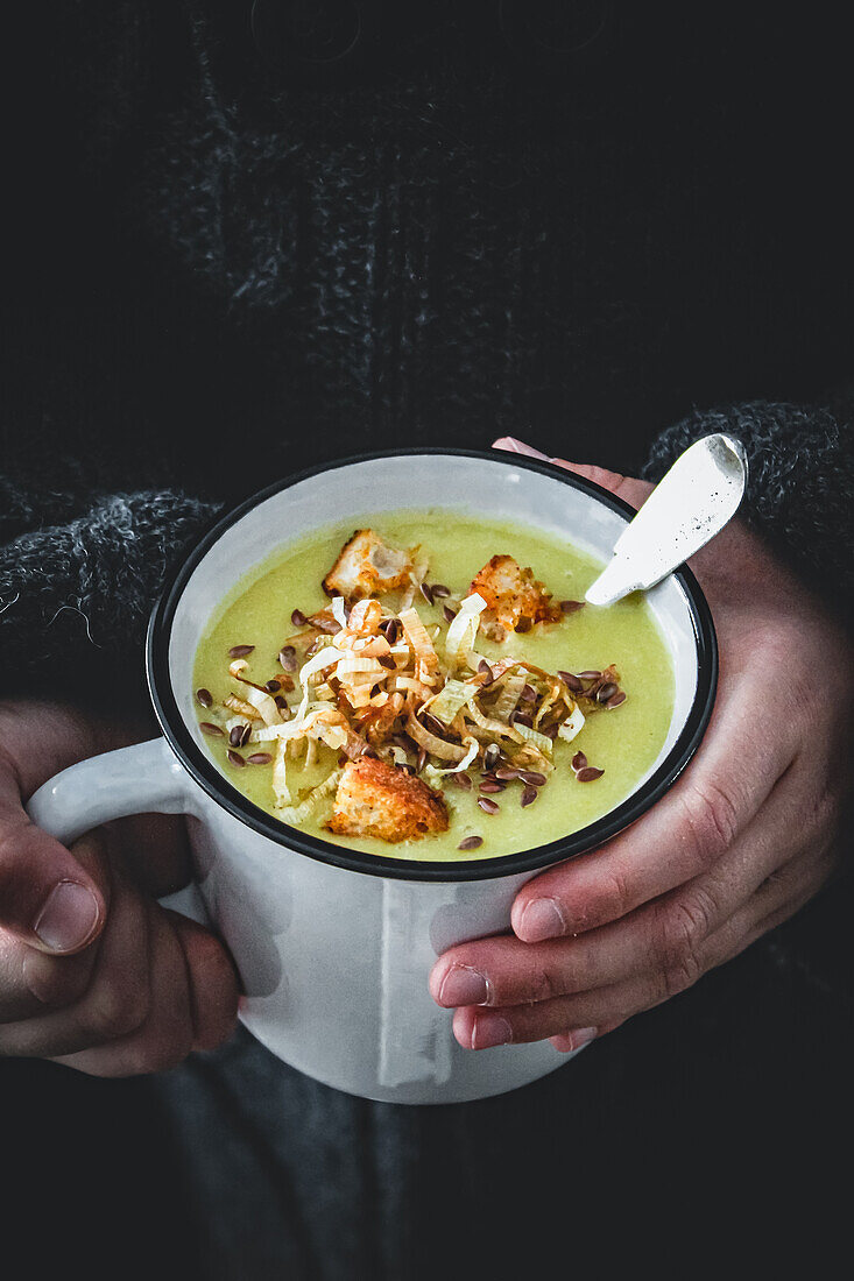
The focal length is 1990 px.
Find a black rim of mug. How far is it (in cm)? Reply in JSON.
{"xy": [389, 863], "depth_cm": 33.4}
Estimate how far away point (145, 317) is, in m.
0.49
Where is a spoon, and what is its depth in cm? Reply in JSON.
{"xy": [676, 517], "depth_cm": 38.8}
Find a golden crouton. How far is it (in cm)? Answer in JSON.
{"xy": [385, 804], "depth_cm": 35.4}
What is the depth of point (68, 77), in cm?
45.4
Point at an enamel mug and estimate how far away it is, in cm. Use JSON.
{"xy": [336, 896], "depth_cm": 34.7}
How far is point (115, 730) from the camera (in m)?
0.46
